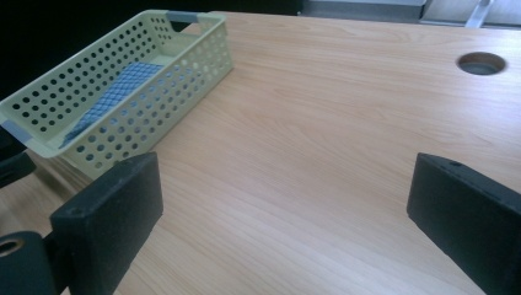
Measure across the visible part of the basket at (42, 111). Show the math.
Physical size ≈ 28.1 cm
Edge pixels: (35, 151), (225, 29)
Size in pixels = √((225 − 35)² + (151 − 29)²) = 226 px
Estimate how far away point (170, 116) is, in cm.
36.6
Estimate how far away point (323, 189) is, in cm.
26.6
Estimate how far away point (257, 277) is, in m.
0.23
